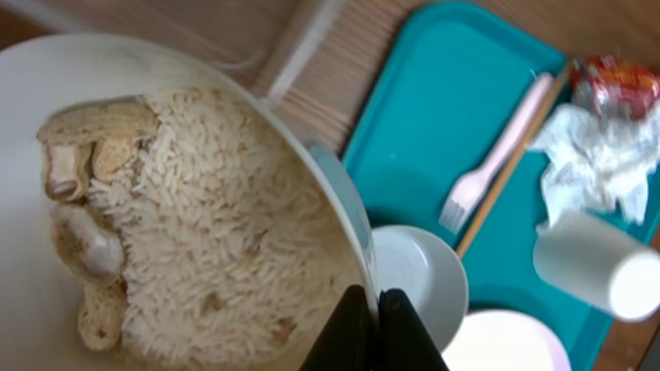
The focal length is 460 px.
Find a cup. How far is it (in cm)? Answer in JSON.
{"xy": [592, 261], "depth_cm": 35.3}
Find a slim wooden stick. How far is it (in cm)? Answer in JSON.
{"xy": [551, 95], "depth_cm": 37.9}
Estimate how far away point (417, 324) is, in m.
0.07
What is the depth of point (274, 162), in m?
0.12
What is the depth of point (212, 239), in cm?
12.2
